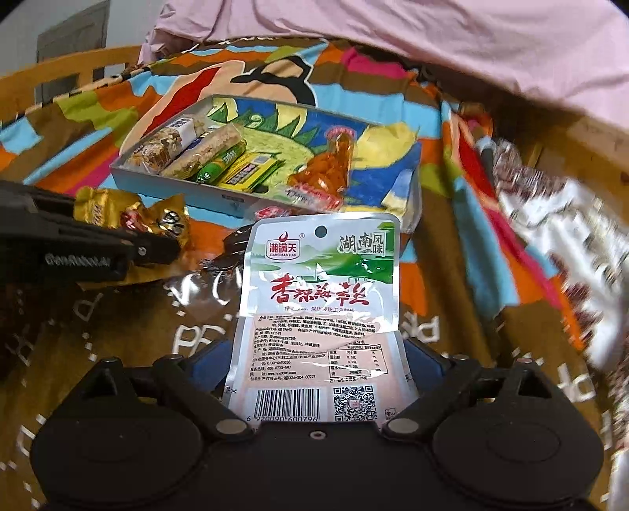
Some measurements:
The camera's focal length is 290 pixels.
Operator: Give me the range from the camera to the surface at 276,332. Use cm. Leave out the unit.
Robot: 15.0
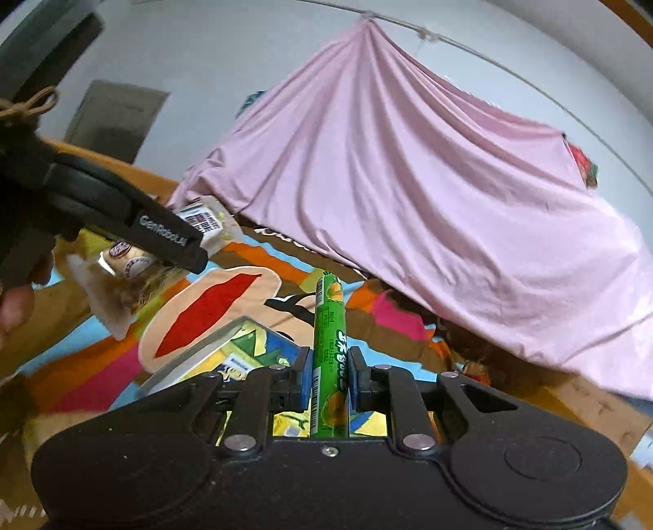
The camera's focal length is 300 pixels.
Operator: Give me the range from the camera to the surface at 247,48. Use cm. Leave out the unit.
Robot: 106.4
